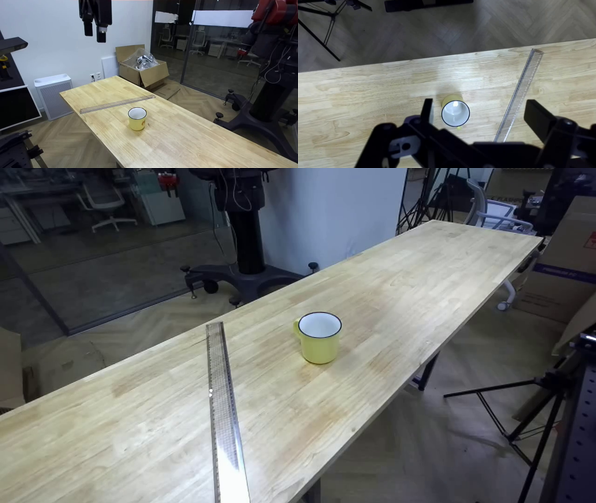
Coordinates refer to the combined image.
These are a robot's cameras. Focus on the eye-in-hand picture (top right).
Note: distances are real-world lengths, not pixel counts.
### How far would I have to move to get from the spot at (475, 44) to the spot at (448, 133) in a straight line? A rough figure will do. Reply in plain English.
Close to 125 centimetres.

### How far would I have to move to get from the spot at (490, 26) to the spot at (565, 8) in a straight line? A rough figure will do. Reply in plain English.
Close to 57 centimetres.

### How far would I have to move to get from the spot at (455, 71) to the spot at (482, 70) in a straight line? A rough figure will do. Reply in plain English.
Close to 10 centimetres.

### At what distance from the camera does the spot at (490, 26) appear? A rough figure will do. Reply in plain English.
The camera is 125 centimetres from the spot at (490, 26).

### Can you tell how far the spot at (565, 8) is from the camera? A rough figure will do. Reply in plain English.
That's 126 centimetres.

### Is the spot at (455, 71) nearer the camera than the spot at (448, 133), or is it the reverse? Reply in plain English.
the spot at (448, 133)

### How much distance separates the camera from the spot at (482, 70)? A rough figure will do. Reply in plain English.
I'd estimate 63 centimetres.

